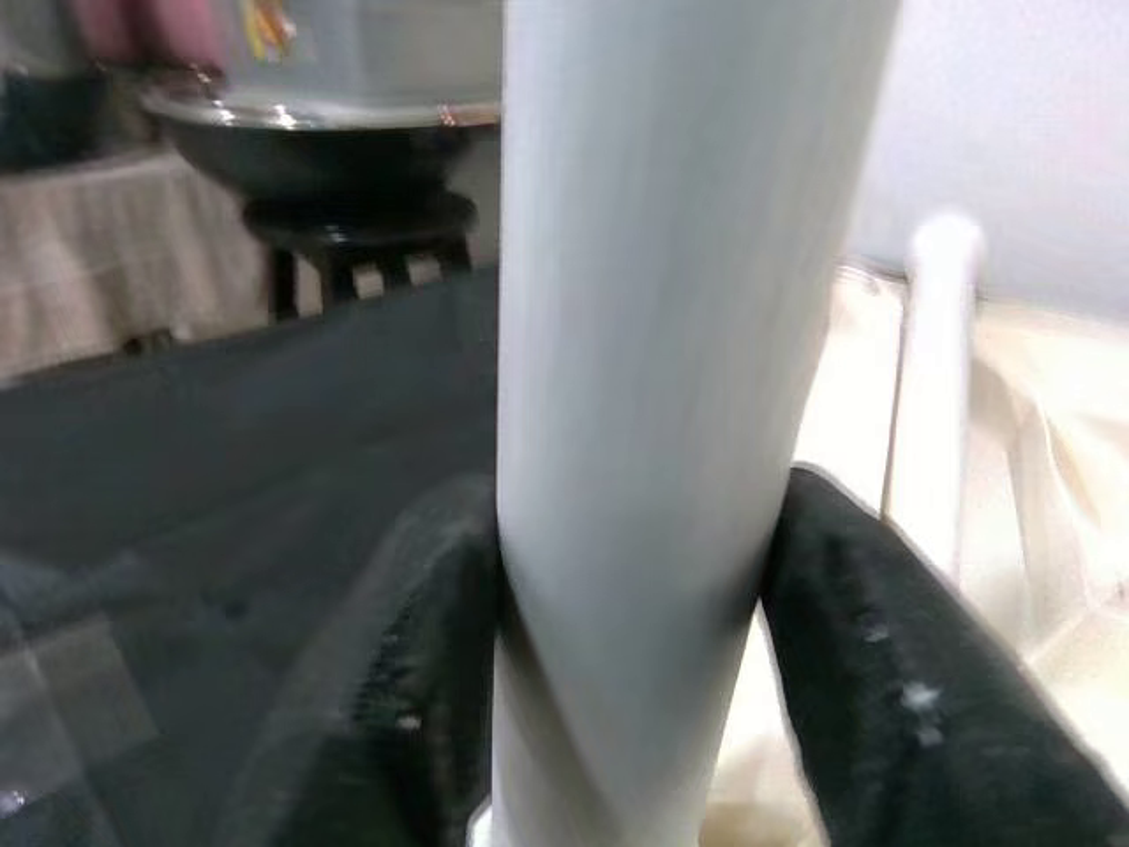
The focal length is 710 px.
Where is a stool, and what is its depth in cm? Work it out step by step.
Position in the image: (374, 242)
Edge pixels: (267, 261), (473, 206)
Size in the image = sqrt((473 - 267)^2 + (261 - 206)^2) = 213 px
Actual size ≈ 24.3 cm
Distance from the camera = focal length * actual size / size in the image = 710 * 24.3 / 213 = 81.0 cm
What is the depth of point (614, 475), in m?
0.068
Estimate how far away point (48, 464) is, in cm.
30.8
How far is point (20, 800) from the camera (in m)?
0.184
